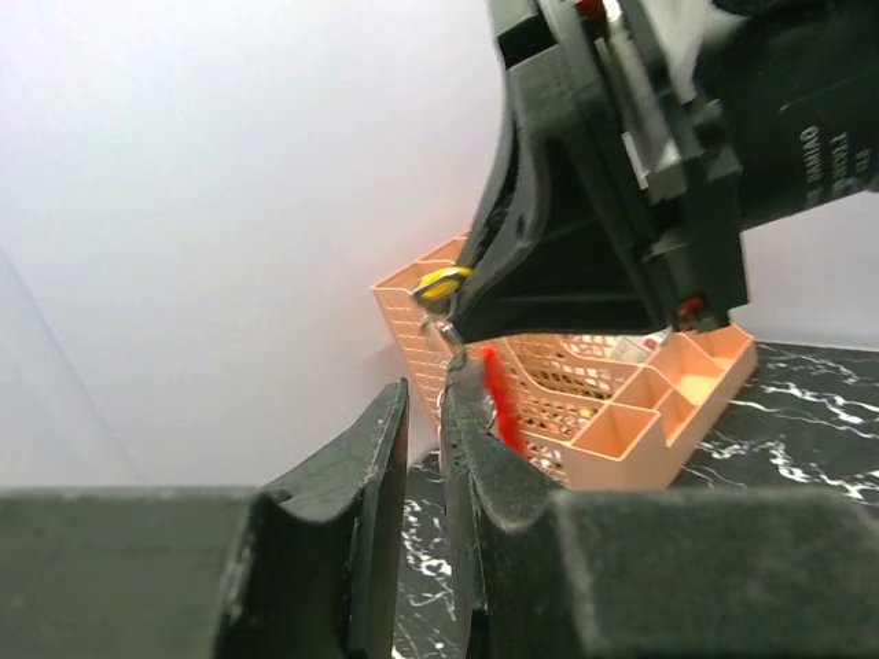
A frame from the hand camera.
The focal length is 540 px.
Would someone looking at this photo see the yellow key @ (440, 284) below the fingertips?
No.
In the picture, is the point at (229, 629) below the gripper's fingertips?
Yes.
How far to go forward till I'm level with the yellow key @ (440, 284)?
Approx. 5.3 cm.
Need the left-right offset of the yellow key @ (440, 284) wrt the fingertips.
About 0.5 cm to the right.
